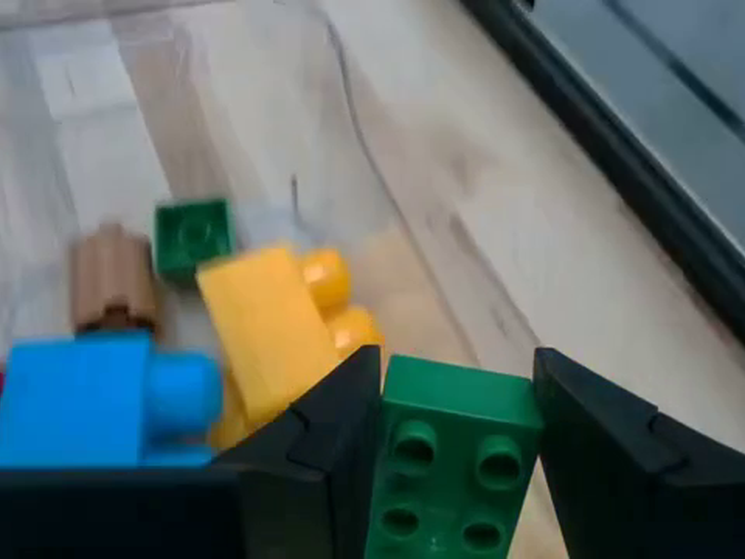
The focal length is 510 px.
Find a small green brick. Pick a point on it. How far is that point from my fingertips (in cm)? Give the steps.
Where the fingertips would meet: pixel (459, 367), depth: about 10.9 cm
Small green brick: pixel (194, 230), depth: about 21.8 cm
Ahead = object depth - fingertip depth = 21.8 - 10.9 = 10.9 cm
Right of the fingertips: about -10.4 cm
Down from the fingertips: about -4.0 cm
Distance = sqrt(ahead^2 + right^2 + down^2) = sqrt(10.9^2 + (-10.4)^2 + (-4.0)^2) = 15.6 cm
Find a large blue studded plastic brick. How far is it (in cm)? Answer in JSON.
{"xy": [107, 402], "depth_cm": 14.9}
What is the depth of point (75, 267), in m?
0.202
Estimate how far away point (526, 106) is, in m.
0.319
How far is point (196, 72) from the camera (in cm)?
30.0
